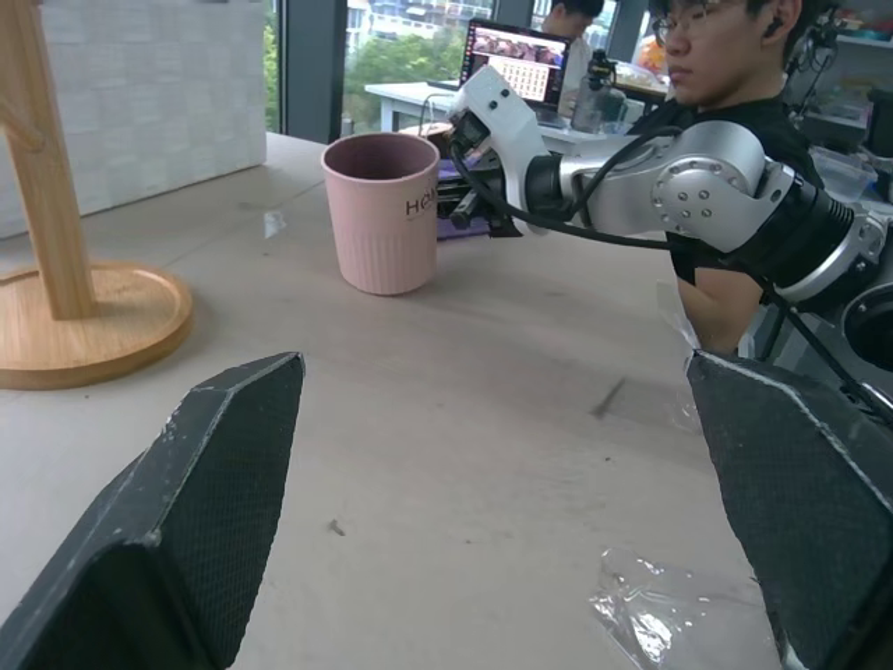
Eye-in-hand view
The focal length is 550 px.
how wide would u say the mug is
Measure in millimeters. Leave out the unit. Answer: 72
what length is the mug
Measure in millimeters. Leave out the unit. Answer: 120
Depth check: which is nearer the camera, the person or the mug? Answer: mug
